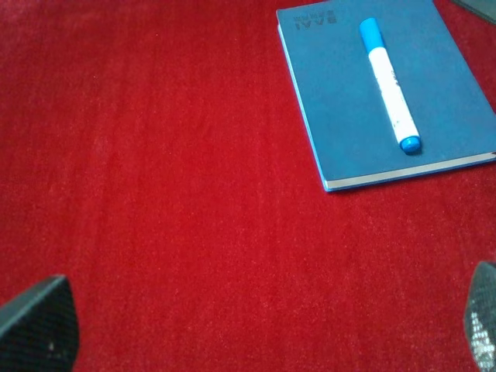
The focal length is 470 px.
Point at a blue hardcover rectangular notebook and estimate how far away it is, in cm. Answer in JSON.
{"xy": [341, 116], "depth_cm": 40.5}
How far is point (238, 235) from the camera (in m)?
0.37
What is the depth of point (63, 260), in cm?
37.2
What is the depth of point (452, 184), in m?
0.38
